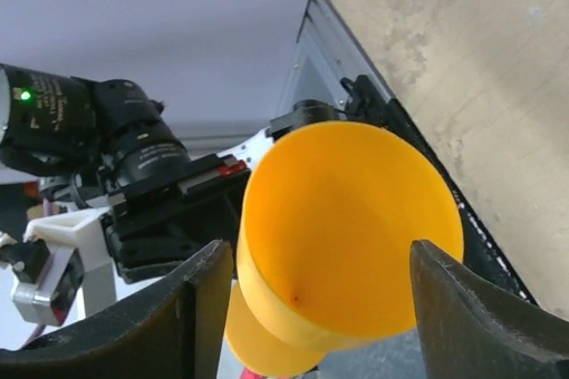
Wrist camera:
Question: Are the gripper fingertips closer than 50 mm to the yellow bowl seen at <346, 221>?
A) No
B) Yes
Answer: B

